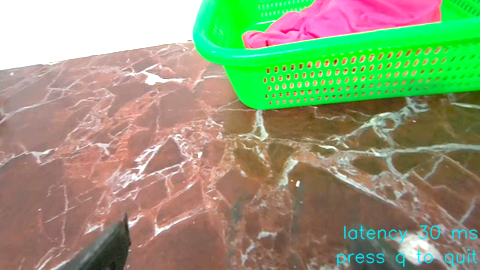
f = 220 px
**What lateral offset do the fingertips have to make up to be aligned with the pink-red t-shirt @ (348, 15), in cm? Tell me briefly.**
Roughly 13.8cm to the right for the pink-red t-shirt @ (348, 15).

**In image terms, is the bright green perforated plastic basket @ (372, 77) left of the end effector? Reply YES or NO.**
NO

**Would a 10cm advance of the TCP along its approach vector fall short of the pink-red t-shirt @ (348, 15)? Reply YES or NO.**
YES

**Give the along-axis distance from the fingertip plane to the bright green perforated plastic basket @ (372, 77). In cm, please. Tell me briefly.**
Around 13.4cm forward.

